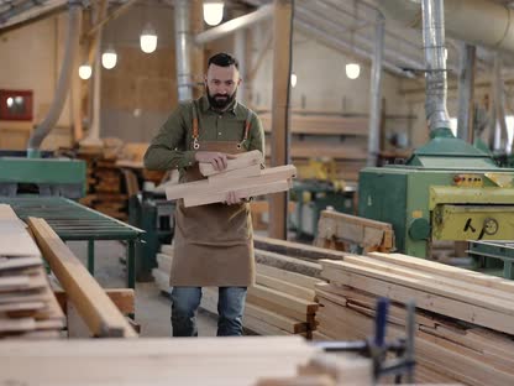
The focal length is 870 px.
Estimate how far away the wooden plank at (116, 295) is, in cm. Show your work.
Opposite edges: (57, 301), (135, 301)
Real span ≈ 30.2 cm
Span in the image = 135 − 57 = 78 px
Distance from the camera = focal length × real span ÷ span in the image = 870 × 30.2 ÷ 78 = 336.8 cm
